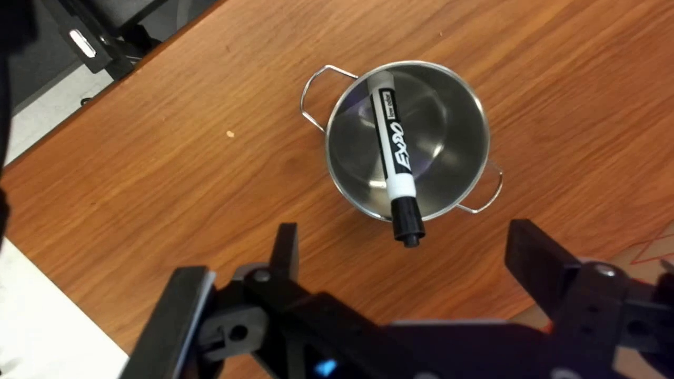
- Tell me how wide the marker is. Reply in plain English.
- I'd estimate 1.6 cm.
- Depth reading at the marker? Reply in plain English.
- Somewhere near 21.2 cm.
